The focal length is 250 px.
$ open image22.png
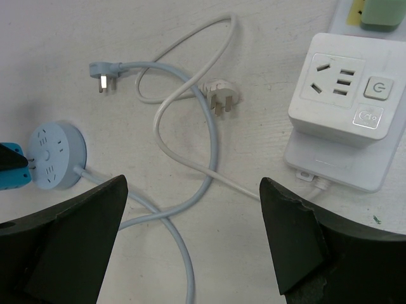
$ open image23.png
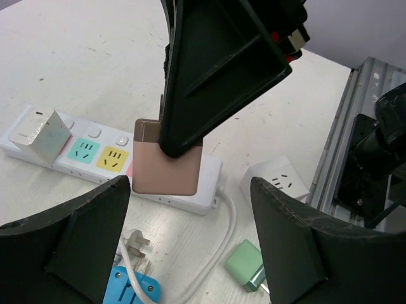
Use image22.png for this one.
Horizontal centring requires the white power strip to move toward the left.
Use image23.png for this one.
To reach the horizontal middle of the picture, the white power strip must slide right.
